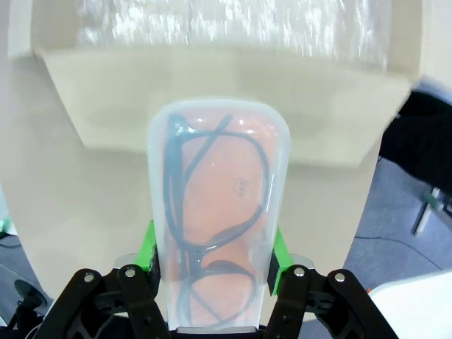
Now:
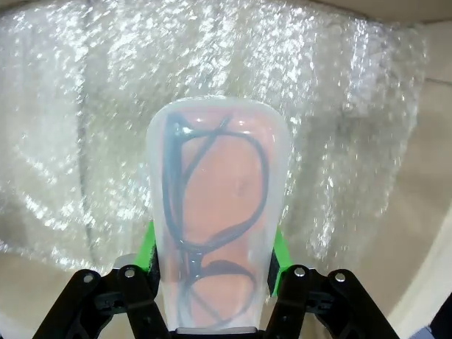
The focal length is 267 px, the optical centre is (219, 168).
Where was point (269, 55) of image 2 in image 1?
out of view
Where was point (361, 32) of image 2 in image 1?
out of view
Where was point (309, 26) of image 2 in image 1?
out of view
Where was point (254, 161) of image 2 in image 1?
moved
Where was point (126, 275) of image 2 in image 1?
on the gripper
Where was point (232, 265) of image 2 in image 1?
moved
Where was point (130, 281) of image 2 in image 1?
on the gripper
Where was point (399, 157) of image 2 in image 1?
out of view
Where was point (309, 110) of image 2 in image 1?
out of view
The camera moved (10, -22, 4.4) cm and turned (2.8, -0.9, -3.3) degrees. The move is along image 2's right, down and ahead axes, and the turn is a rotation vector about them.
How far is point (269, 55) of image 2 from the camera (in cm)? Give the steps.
Match in image 1: out of view, so can't triangulate
Depth by eye ≈ 15.9 cm
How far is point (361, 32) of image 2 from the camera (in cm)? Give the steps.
Match in image 1: out of view, so can't triangulate
Depth by eye ≈ 14.0 cm
